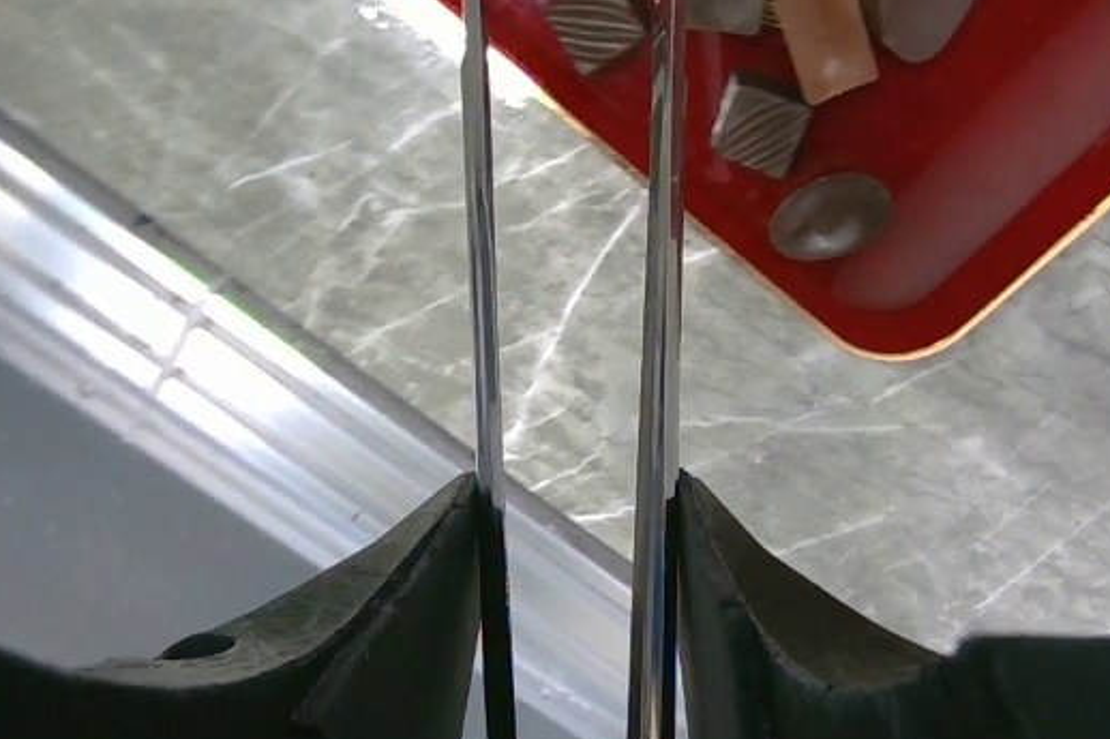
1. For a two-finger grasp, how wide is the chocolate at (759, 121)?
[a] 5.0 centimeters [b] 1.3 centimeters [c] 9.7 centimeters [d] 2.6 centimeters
d
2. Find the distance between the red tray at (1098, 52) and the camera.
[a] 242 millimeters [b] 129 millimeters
a
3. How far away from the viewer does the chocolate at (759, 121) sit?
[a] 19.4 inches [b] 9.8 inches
b
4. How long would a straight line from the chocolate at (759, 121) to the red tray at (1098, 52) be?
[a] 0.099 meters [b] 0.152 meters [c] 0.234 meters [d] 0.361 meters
a
